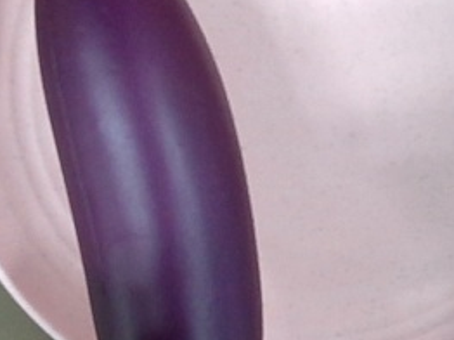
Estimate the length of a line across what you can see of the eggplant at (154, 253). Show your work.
Physical size ≈ 3.5 cm
Edge pixels: (83, 264), (253, 240)
Apparent size = √((253 − 83)² + (264 − 240)²) = 172 px
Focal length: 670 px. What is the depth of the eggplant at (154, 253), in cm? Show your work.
Distance from the camera = focal length × physical size / apparent size = 670 × 3.5 / 172 = 13.6 cm
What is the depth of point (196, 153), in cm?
12.9
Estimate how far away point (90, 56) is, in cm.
12.4
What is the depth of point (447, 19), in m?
0.178
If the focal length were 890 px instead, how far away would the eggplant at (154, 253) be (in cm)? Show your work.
Distance from the camera = focal length × physical size / apparent size = 890 × 3.5 / 172 = 18.1 cm
